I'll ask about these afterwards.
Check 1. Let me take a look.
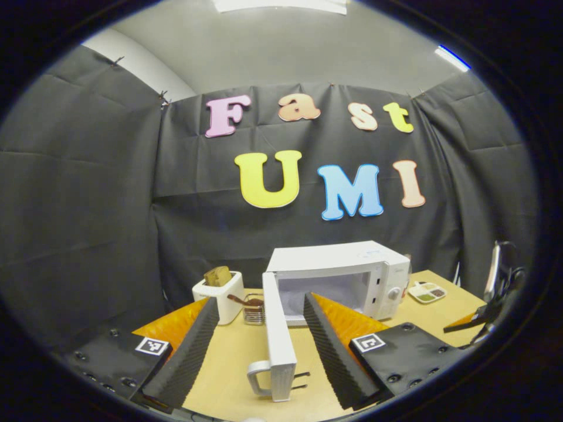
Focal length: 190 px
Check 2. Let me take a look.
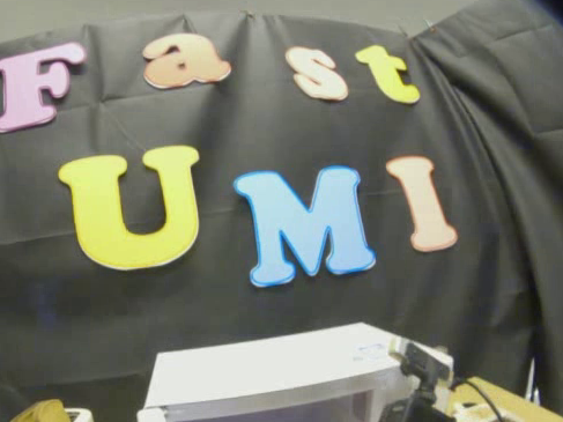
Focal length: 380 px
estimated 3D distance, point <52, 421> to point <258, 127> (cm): 95
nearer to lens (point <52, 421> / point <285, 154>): point <52, 421>
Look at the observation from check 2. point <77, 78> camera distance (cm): 94
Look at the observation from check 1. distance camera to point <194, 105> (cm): 98
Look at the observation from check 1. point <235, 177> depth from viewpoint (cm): 93
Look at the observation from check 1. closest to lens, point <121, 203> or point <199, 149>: point <121, 203>
